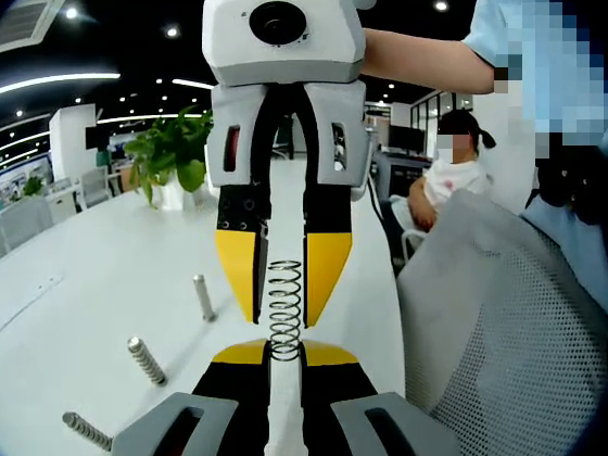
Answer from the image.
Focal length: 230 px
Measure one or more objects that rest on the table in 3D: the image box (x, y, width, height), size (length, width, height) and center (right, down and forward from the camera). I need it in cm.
1. metal screw: [128, 337, 38, 48], [1.6, 0.7, 5.6], [-12.7, 11.4, 13.3] cm

